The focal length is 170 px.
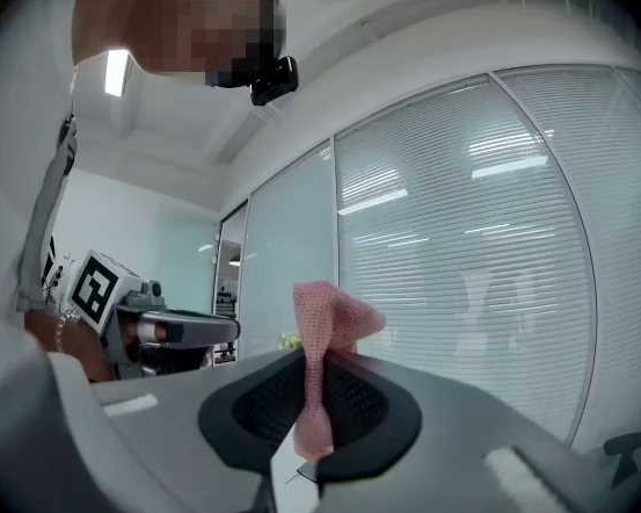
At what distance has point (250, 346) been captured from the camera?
1293 millimetres

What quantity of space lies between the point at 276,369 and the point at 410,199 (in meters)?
0.862

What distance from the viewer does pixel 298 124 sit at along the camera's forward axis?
153.5cm

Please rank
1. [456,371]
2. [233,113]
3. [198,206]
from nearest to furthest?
[456,371], [233,113], [198,206]

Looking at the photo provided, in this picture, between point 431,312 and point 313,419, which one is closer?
point 313,419

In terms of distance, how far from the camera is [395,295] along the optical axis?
27.56 inches

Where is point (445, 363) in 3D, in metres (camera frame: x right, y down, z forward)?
(0.466, 0.388, 0.504)

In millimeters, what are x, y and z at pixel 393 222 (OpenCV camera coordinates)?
(340, -160, 779)

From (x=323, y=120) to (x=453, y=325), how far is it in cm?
165.6

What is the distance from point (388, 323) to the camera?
689 mm

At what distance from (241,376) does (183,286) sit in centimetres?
255.5

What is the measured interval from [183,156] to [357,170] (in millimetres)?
2935

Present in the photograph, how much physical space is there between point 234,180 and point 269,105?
1.188 m

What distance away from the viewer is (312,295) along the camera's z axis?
105mm

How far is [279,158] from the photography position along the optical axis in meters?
1.596

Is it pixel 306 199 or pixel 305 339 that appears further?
pixel 306 199

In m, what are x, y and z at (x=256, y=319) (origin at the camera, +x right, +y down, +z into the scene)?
(-0.513, 0.509, 1.305)

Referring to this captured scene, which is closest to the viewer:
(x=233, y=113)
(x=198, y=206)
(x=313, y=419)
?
(x=313, y=419)

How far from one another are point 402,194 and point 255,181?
1670 mm

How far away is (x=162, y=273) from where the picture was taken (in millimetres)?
1723

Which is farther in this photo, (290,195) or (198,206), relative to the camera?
(198,206)

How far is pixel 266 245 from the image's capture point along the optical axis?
1.433 m

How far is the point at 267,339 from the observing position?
117.8 centimetres
